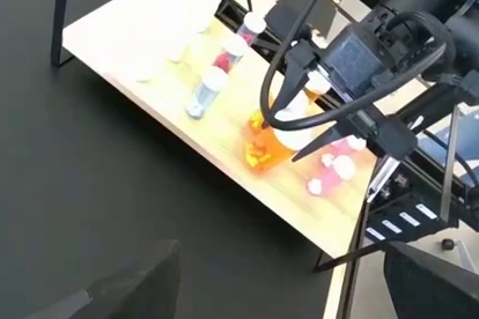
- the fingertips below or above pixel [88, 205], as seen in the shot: below
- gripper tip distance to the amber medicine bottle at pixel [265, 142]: 12 in
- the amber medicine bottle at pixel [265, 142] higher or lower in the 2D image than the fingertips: higher
